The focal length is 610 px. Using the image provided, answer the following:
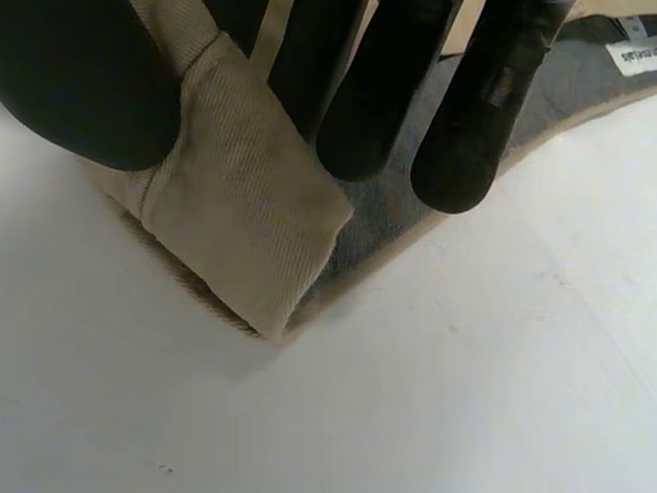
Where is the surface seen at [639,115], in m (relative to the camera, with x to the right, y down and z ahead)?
(0.132, -0.056, 0.267)

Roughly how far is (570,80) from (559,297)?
0.331ft

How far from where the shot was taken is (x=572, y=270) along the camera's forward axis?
207mm

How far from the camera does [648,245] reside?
23.2 centimetres

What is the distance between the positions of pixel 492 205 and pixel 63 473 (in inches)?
5.78

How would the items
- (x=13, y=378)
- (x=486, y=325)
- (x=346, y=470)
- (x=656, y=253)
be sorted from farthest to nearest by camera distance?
(x=656, y=253) > (x=486, y=325) > (x=346, y=470) > (x=13, y=378)

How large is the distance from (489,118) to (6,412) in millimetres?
108

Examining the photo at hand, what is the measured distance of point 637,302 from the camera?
0.217 m

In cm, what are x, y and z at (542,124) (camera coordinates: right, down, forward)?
(8.0, -4.6, 23.2)

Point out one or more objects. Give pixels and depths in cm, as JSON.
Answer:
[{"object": "white label", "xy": [653, 57], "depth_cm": 29.0}]

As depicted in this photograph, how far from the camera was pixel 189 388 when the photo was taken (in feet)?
0.432

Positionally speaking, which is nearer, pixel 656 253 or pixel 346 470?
pixel 346 470

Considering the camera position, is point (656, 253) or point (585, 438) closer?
point (585, 438)

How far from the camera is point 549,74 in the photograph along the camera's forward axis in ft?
0.801

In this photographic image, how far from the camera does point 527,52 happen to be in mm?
116

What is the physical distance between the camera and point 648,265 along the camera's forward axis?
0.228 m

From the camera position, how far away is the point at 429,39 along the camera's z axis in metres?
0.127

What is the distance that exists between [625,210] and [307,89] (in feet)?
0.494
